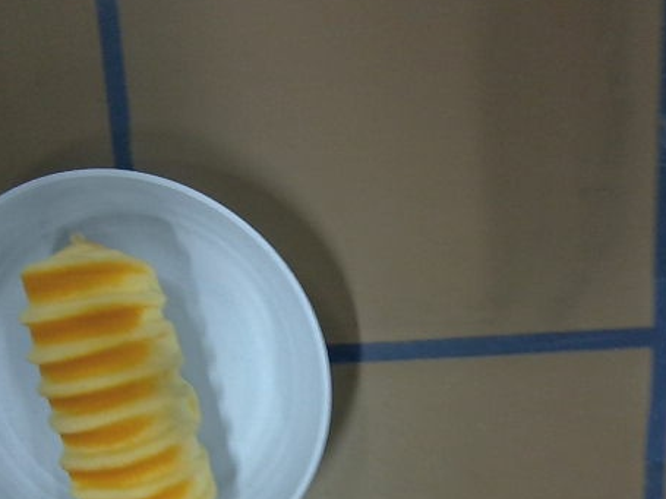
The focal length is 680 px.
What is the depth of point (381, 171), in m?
0.309
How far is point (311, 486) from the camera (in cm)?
34.7
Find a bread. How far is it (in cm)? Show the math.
Position in the image: (125, 417)
Opposite edges: (50, 420), (182, 379)
Size in the image = sqrt((182 - 50)^2 + (420 - 379)^2) = 138 px
Real size ≈ 6.0 cm
Depth = focal length * real size / size in the image = 680 * 6.0 / 138 = 29.6 cm
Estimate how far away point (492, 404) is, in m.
0.328
